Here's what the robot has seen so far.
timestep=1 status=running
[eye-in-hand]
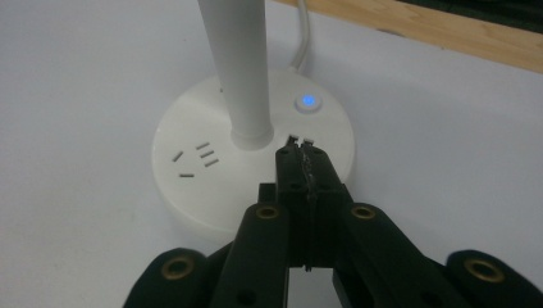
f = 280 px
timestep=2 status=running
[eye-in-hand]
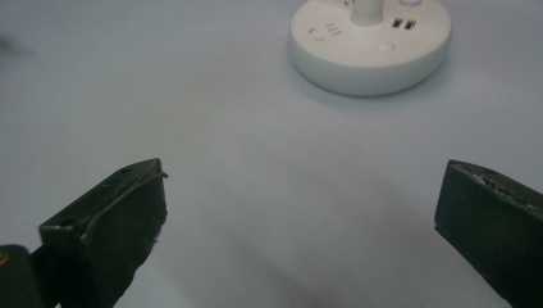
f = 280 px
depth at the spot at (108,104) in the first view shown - 8.5 inches
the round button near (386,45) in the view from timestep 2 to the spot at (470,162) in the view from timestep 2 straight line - 3.6 inches
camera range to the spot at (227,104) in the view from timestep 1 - 5.3 inches
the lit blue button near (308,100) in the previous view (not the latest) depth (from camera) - 6.7 inches
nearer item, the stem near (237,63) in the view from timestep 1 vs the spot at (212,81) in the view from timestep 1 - the stem near (237,63) in the view from timestep 1
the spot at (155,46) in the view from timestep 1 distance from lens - 10.0 inches
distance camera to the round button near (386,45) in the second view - 7.3 inches
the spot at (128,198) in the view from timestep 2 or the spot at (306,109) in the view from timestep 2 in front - the spot at (128,198) in the view from timestep 2
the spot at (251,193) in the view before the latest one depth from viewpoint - 5.4 inches
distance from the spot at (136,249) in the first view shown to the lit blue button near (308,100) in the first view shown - 5.1 inches
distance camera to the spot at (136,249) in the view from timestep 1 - 6.1 inches
